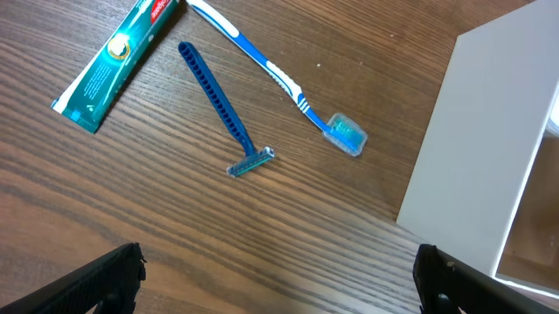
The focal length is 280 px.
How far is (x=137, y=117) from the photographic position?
0.23 m

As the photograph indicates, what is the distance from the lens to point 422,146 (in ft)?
0.86

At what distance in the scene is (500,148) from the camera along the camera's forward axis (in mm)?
182

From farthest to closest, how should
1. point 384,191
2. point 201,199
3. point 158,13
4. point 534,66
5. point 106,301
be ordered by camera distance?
1. point 384,191
2. point 201,199
3. point 158,13
4. point 534,66
5. point 106,301

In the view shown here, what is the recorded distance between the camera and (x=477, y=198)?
18.8 cm

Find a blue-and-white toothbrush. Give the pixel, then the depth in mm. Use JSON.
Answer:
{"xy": [279, 78], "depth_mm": 230}

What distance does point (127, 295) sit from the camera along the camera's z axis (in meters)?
0.09

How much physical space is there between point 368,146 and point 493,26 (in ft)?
0.44

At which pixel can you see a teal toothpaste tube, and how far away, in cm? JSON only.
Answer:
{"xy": [118, 60], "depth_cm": 21.0}

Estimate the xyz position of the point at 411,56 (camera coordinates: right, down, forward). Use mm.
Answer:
(118, -92, 254)

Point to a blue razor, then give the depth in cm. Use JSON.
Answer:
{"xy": [222, 110], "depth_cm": 23.1}

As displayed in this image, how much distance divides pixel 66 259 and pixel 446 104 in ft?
1.14

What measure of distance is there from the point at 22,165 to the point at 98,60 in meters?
0.10

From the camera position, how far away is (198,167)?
0.24 m

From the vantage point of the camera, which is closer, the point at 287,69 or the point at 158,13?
the point at 158,13

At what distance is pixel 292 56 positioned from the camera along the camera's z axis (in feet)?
0.79

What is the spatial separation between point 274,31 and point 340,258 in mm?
209

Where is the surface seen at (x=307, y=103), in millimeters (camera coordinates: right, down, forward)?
(22, -45, 236)

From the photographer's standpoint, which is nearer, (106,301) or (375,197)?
(106,301)

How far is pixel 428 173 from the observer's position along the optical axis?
0.799 feet
